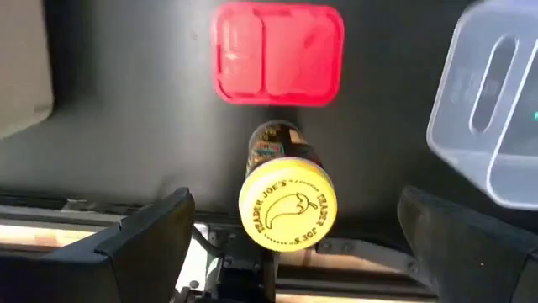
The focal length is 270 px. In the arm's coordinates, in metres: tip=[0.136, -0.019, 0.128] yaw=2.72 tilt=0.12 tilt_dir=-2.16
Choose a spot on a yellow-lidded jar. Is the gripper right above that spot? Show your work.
Yellow-lidded jar: pixel (287, 196)
Going straight down, the gripper lands at: (291, 185)
Offset right in the picture ≈ -0.003 m
Offset up in the picture ≈ -0.006 m
Picture right, in the arm's axes = (cos(yaw), sin(yaw)) = (cos(2.72), sin(2.72)) = (-0.912, 0.409)
Picture up, in the arm's axes = (-sin(yaw), cos(yaw)) = (-0.409, -0.912)
Move = offset right × picture right + offset up × picture up = -0.003 × (-0.912, 0.409) + (-0.006) × (-0.409, -0.912) = (0.005, 0.004) m
New position = tip + move = (0.136, -0.019) + (0.005, 0.004) = (0.141, -0.015) m
Distance to move = √(0.005² + 0.004²) = 0.006 m
Lined up (within 0.02 m)? 0.006 < 0.02, so yes
